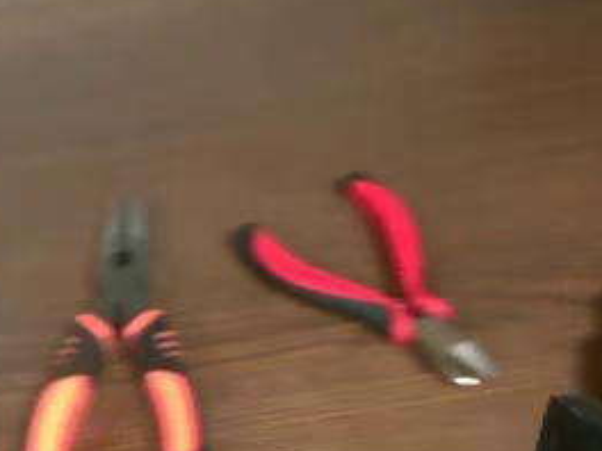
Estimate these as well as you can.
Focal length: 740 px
| the spot at pixel (58, 335) distance from lens | 29.0 cm. |
| the spot at pixel (306, 37) depth (from camera) | 44.9 cm. |
| larger camera distance the spot at pixel (537, 201) or the spot at pixel (242, 14) | The spot at pixel (242, 14). |
| the spot at pixel (62, 208) depth estimate | 34.2 cm. |
| depth to the spot at pixel (94, 89) | 41.2 cm. |
| the spot at pixel (12, 48) z-depth | 44.4 cm. |
| the spot at pixel (242, 14) → the spot at pixel (58, 335) length | 26.3 cm. |
